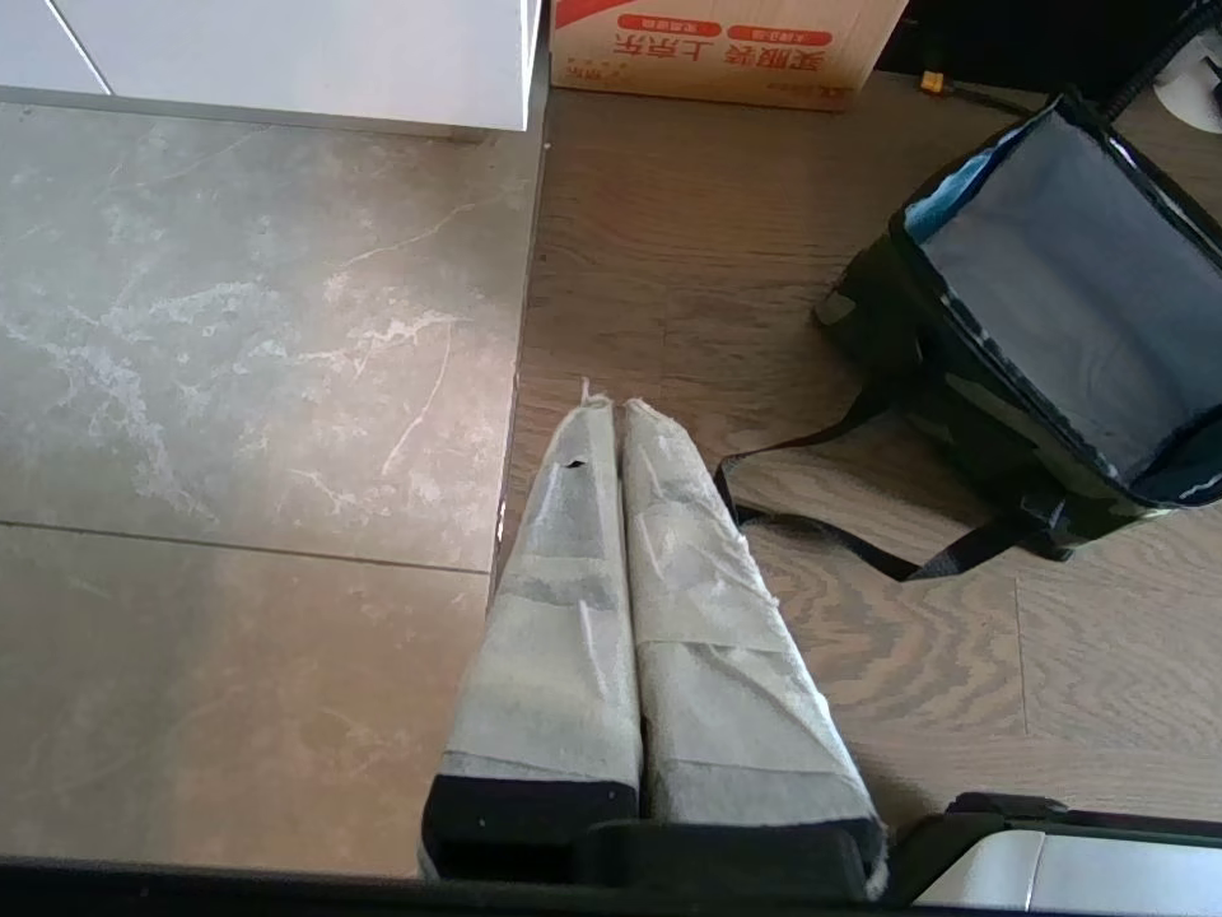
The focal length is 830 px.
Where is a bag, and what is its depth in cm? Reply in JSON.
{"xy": [1059, 320], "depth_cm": 75.6}
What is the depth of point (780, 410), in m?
0.749
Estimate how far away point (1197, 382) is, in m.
0.690
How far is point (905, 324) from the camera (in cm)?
63.5
